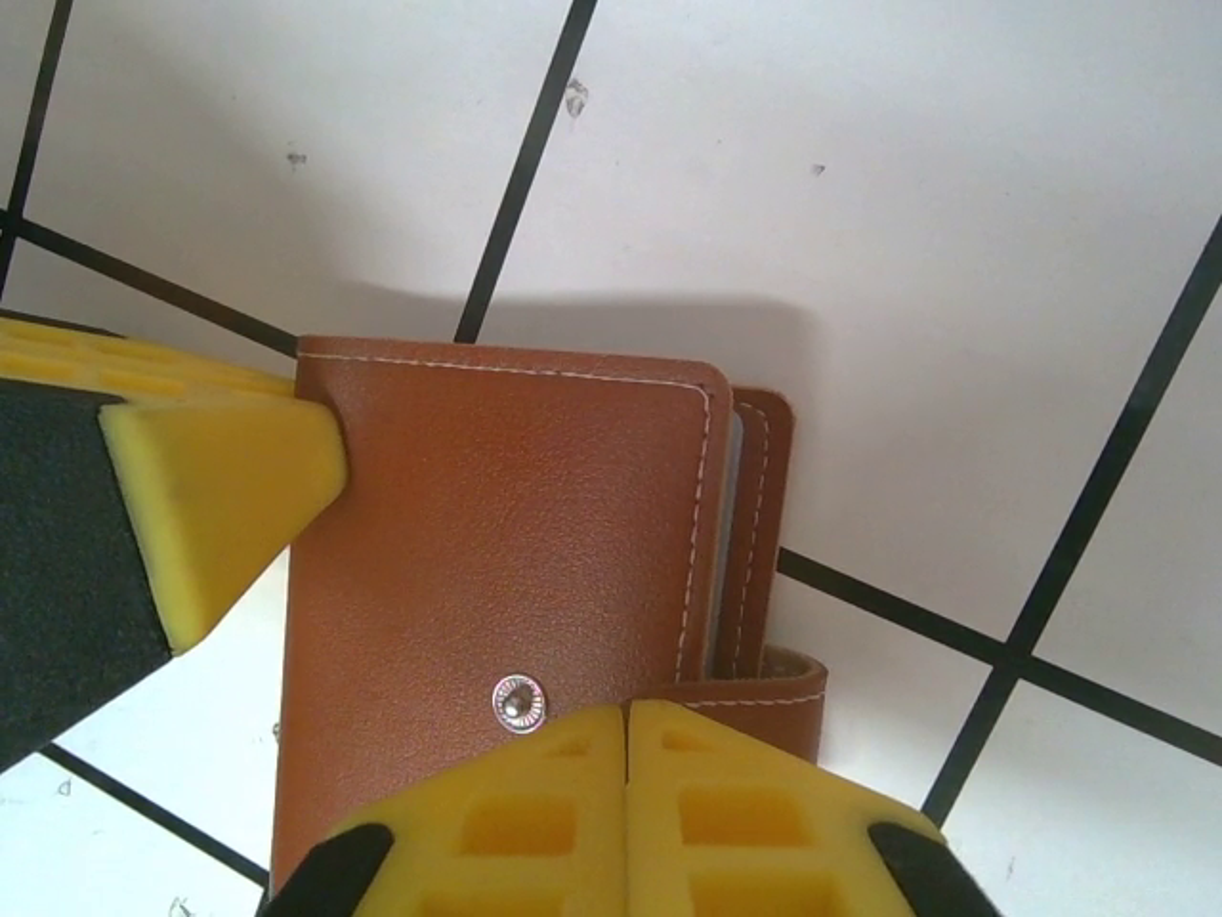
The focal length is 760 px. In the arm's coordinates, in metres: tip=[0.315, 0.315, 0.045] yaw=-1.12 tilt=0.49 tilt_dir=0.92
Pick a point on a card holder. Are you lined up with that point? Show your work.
Card holder: pixel (497, 554)
Where the gripper would land: (671, 668)
Error right in the image ≈ -0.021 m
Error up in the image ≈ 0.021 m
Image right, in the arm's axes = (cos(yaw), sin(yaw)) = (cos(-1.12), sin(-1.12)) = (0.436, -0.900)
Image up, in the arm's axes = (-sin(yaw), cos(yaw)) = (0.900, 0.436)
Move = error right × image right + error up × image up = -0.021 × (0.436, -0.900) + 0.021 × (0.900, 0.436) = (0.010, 0.028) m
Goal = tip + move = (0.315, 0.315) + (0.010, 0.028) = (0.325, 0.343) m
Distance to move = √(0.010² + 0.028²) = 0.030 m
Lined up (within 0.02 m)? 0.030 ≥ 0.02, so no
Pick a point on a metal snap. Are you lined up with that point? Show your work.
Metal snap: pixel (516, 700)
Where the gripper would land: (671, 668)
Error right in the image ≈ -0.019 m
Error up in the image ≈ -0.001 m
Image right, in the arm's axes = (cos(yaw), sin(yaw)) = (cos(-1.12), sin(-1.12)) = (0.436, -0.900)
Image up, in the arm's axes = (-sin(yaw), cos(yaw)) = (0.900, 0.436)
Move = error right × image right + error up × image up = -0.019 × (0.436, -0.900) + (-0.001) × (0.900, 0.436) = (-0.009, 0.017) m
Goal = tip + move = (0.315, 0.315) + (-0.009, 0.017) = (0.306, 0.332) m
Distance to move = √((-0.009)² + 0.017²) = 0.019 m
Lined up (within 0.02 m)? 0.019 < 0.02, so yes
